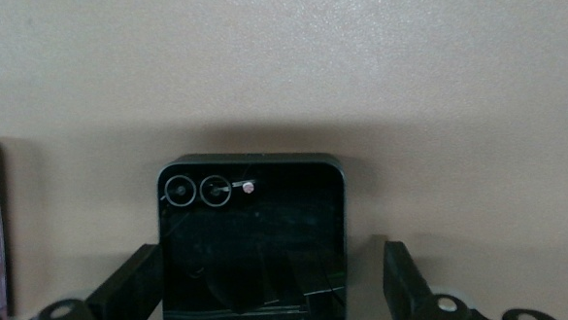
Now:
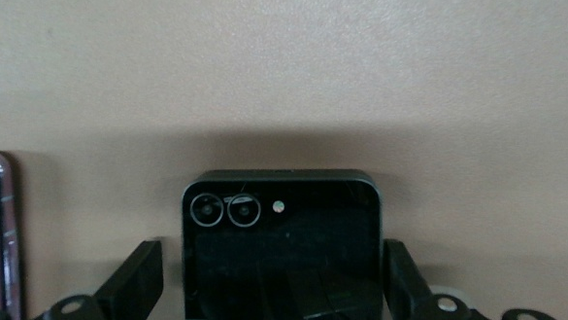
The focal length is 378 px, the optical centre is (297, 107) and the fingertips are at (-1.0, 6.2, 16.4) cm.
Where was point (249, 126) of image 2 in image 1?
[222, 113]
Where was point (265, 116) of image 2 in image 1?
[238, 102]
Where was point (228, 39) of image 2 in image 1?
[201, 29]
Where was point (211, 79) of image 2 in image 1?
[185, 67]
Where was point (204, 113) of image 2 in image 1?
[179, 100]
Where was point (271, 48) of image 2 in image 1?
[242, 37]
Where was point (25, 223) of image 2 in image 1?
[9, 206]
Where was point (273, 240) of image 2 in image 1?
[244, 219]
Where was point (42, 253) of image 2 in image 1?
[26, 236]
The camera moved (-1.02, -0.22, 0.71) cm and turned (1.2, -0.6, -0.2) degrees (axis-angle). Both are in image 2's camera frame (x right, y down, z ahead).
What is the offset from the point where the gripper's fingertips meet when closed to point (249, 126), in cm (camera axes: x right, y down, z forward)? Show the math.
Match in image 1: (222, 113)
Lens distortion: small
Without the rotation = (222, 113) rotated by (-1.2, 0.6, 0.2) degrees = (226, 121)
Parallax in x = 226 - 249 = -23 px
Pixels from centre = 226 - 297 = -71 px
Depth = (focal length × move right - pixels from centre × move ahead) / parallax = (378 × (-1.02) - (-71) × 0.71) / (-23) = (-385.56 - (-50.41)) / (-23) = -335.15 / (-23) = 14.6 cm
Right of the camera = (x - centre x) × depth / focal length = (249 - 297) × 14.6 / 378 = -1.9 cm
Down from the camera = (y - centre y) × depth / focal length = (126 - 107) × 14.6 / 378 = 0.7 cm
Offset = (right, down, depth) - fingertips = (-1.9, 0.7, 14.6) - (-1.0, 6.2, 16.4) = (-0.9, -5.5, -1.8) cm
Would closing now pinch that exact spot? no
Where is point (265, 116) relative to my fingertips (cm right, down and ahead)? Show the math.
Match in image 1: (238, 102)
Lens distortion: small
Without the rotation = (238, 102) rotated by (-1.2, 0.6, 0.2) degrees = (242, 110)
Parallax in x = 242 - 265 = -23 px
Pixels from centre = 242 - 297 = -55 px
Depth = (focal length × move right - pixels from centre × move ahead) / parallax = (378 × (-1.02) - (-55) × 0.71) / (-23) = (-385.56 - (-39.05)) / (-23) = -346.51 / (-23) = 15.1 cm
Right of the camera = (x - centre x) × depth / focal length = (265 - 297) × 15.1 / 378 = -1.3 cm
Down from the camera = (y - centre y) × depth / focal length = (116 - 107) × 15.1 / 378 = 0.4 cm
Offset = (right, down, depth) - fingertips = (-1.3, 0.4, 15.1) - (-1.0, 6.2, 16.4) = (-0.3, -5.8, -1.3) cm
Would closing now pinch that exact spot? no
